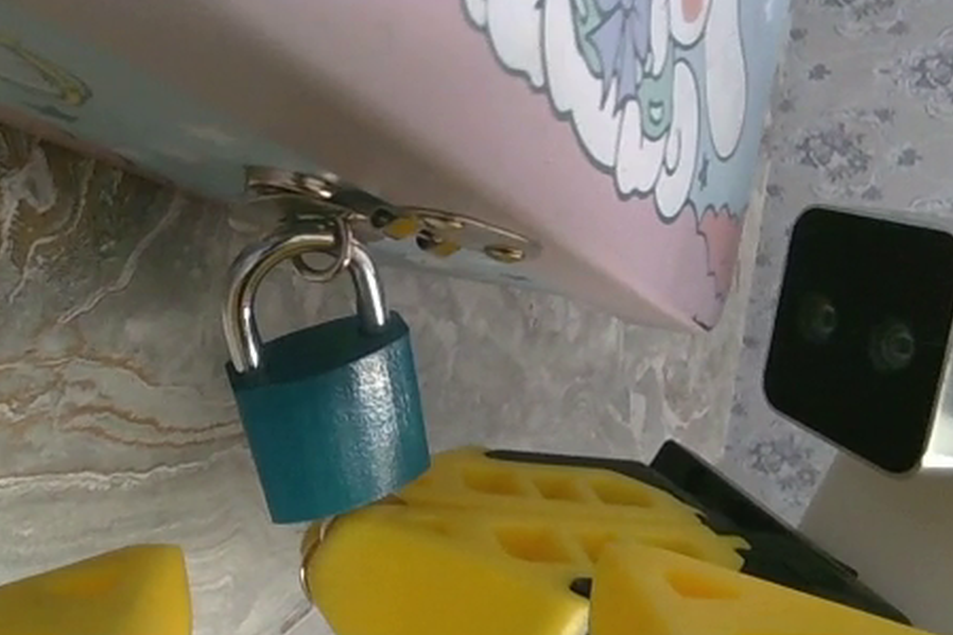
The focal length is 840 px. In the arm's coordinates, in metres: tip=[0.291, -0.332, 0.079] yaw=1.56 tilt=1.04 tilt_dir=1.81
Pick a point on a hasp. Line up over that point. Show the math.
Hasp: at (400, 217)
Spot straight below the gripper: (30, 456)
Gap right in the image: about 0.019 m
Gap up in the image: about 0.038 m
Image right, in the arm's axes = (cos(yaw), sin(yaw)) = (cos(1.56), sin(1.56)) = (0.011, 1.000)
Image up, in the arm's axes = (-sin(yaw), cos(yaw)) = (-1.000, 0.011)
Move = gap right * image right + gap up * image up = 0.019 * (0.011, 1.000) + 0.038 * (-1.000, 0.011) = (-0.038, 0.019) m
New position = tip + move = (0.291, -0.332) + (-0.038, 0.019) = (0.253, -0.313) m
Length of the move = sqrt((-0.038)^2 + 0.019^2) = 0.042 m
Already lined up (within 0.02 m)? 0.042 >= 0.02, so no
